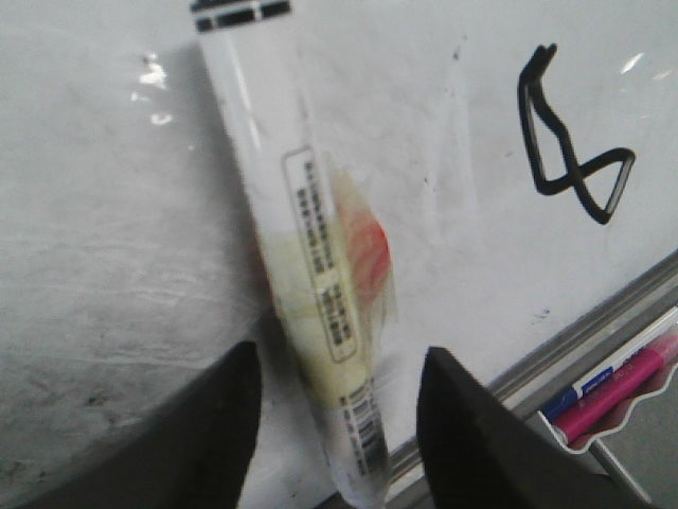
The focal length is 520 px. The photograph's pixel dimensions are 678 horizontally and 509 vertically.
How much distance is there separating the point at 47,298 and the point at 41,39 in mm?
48

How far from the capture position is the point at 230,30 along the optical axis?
8.3cm

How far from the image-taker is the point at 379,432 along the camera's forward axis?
12.3 centimetres

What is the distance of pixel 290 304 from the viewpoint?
10.3cm

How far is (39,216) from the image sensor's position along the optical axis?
9.9 cm

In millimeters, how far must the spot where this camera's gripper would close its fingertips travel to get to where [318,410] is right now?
8

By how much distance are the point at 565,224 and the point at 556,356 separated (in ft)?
0.156

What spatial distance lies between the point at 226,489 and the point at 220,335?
0.042m

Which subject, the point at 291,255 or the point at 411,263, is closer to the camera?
the point at 291,255

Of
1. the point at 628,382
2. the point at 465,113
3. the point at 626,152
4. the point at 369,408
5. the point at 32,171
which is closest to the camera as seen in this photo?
the point at 32,171

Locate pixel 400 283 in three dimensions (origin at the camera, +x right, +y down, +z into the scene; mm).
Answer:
(17, 14, 145)

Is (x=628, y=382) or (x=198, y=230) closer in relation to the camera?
(x=198, y=230)

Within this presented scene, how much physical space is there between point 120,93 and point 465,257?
10.1 cm

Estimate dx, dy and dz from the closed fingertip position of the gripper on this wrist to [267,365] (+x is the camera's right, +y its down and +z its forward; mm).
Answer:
(-18, 0, 15)

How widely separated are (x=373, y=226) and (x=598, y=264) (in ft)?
0.321

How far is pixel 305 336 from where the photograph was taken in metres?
0.106

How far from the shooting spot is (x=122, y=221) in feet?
0.348

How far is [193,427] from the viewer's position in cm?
7.8

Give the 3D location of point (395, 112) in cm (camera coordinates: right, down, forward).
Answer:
(1.4, -3.0, 12.9)

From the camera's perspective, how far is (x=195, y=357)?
0.399 ft

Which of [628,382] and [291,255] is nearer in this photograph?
[291,255]

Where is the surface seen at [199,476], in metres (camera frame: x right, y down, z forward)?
(-0.018, 0.031, 0.068)

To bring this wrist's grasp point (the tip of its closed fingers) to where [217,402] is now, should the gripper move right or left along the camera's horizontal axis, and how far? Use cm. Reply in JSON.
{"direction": "left", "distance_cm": 1.9}

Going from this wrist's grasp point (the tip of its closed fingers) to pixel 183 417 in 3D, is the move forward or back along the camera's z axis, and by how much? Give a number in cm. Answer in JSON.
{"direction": "back", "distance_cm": 3.6}

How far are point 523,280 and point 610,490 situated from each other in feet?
0.343

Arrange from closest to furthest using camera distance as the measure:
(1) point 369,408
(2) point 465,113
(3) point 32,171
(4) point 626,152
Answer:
(3) point 32,171
(1) point 369,408
(2) point 465,113
(4) point 626,152

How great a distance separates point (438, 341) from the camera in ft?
0.516
